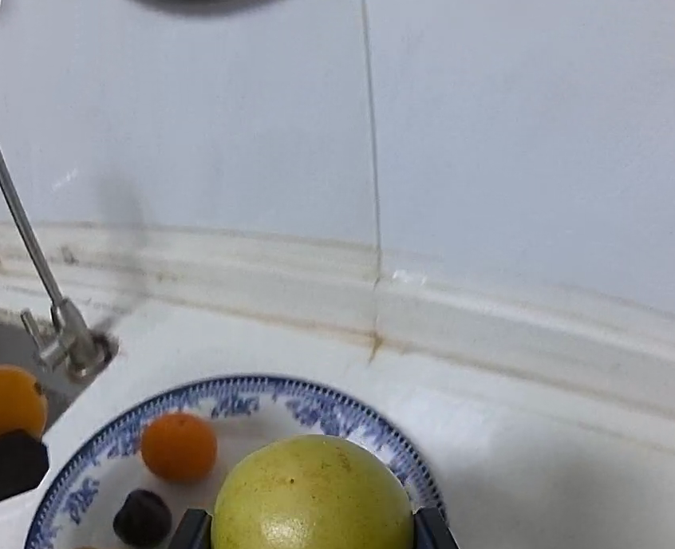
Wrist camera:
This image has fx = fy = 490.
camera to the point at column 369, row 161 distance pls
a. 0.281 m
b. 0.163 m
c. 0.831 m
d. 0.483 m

a

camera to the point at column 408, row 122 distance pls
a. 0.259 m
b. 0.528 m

a

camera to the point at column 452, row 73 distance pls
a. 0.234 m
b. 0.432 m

a

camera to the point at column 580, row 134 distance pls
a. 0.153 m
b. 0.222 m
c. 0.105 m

b

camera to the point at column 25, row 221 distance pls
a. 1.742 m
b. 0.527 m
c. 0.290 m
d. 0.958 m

c

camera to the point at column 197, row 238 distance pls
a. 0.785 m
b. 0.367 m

b

